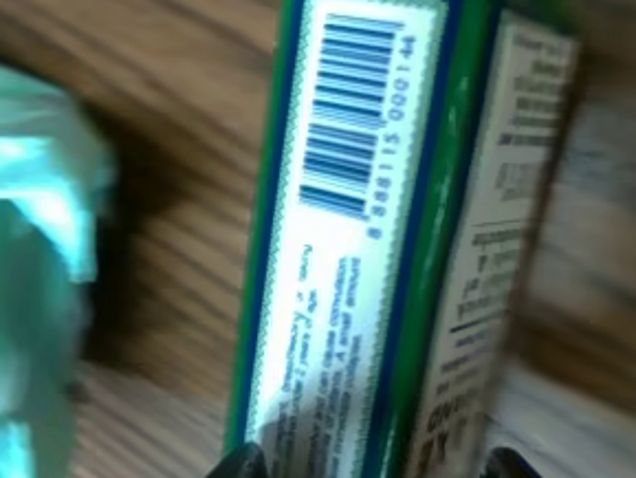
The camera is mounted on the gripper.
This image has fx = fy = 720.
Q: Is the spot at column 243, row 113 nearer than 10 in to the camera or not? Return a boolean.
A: True
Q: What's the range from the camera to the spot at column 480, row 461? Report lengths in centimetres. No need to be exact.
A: It's roughly 12 cm from the lens.
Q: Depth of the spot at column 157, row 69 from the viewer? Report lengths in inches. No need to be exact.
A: 5 in from the camera.
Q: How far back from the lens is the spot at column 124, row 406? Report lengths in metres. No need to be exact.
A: Around 0.15 m.
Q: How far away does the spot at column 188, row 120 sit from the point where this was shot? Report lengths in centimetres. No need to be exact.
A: Depth: 13 cm.
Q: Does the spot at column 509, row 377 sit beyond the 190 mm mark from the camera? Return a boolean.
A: False
